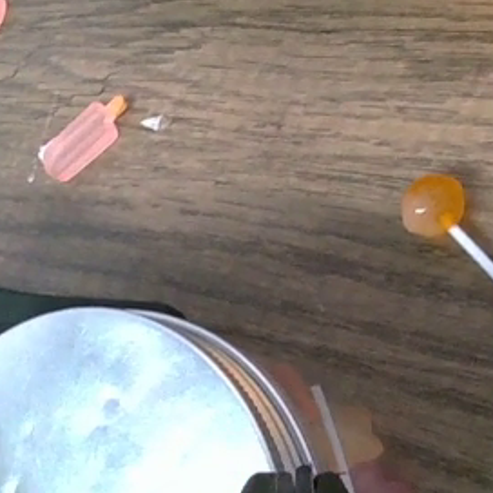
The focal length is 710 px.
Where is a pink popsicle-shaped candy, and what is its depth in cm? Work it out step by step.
Position in the image: (93, 133)
Edges: (47, 171), (126, 102)
Apparent size = √((126 − 47)² + (171 − 102)²) = 105 px
Real size ≈ 3.5 cm
Depth = focal length × real size ÷ apparent size = 710 × 3.5 ÷ 105 = 23.7 cm
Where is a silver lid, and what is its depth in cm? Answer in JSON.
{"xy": [77, 468], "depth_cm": 12.9}
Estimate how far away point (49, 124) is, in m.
0.241
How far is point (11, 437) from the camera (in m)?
0.136
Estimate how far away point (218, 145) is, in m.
0.206
